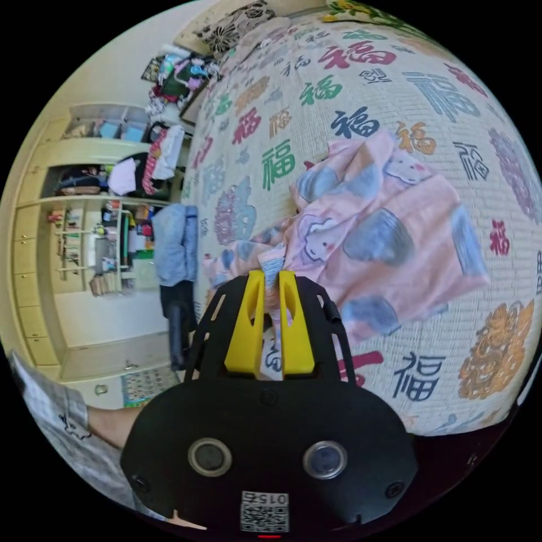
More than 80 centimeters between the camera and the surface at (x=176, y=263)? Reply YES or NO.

NO.

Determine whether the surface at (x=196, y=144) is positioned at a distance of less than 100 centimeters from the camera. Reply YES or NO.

YES.

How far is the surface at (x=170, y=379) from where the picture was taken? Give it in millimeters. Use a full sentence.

The camera is separated from the surface at (x=170, y=379) by 1240 millimeters.

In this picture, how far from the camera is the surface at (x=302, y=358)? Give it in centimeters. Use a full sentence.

The surface at (x=302, y=358) appears at a camera distance of 6.3 centimeters.

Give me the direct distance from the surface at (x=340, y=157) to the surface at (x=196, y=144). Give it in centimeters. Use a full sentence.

A string stretched from the surface at (x=340, y=157) to the surface at (x=196, y=144) would measure 71.1 centimeters.

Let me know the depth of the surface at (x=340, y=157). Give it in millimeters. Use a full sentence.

The surface at (x=340, y=157) sits 153 millimeters from the camera.

